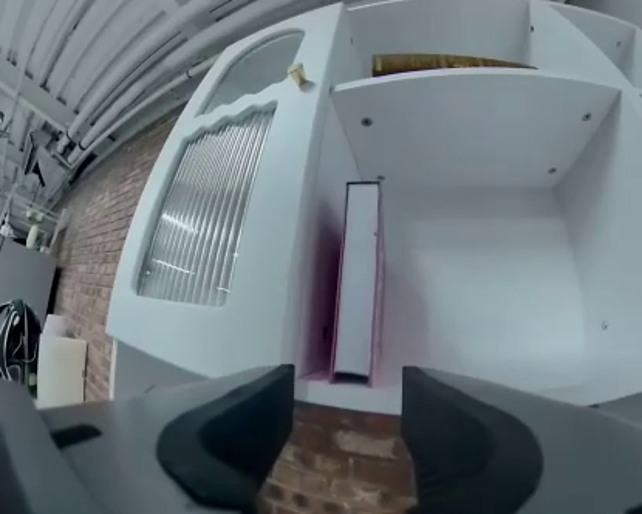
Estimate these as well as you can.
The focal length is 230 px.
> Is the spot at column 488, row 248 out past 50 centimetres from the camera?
No.
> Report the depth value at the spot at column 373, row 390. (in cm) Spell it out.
Fourteen centimetres.
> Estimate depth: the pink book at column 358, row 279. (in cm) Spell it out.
Seventeen centimetres.
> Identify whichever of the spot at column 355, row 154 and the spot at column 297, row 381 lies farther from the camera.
The spot at column 355, row 154.
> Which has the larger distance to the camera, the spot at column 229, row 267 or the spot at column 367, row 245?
The spot at column 229, row 267.
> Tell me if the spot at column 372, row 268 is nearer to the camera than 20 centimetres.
Yes.
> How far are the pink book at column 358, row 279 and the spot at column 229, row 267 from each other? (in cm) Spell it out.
Twelve centimetres.
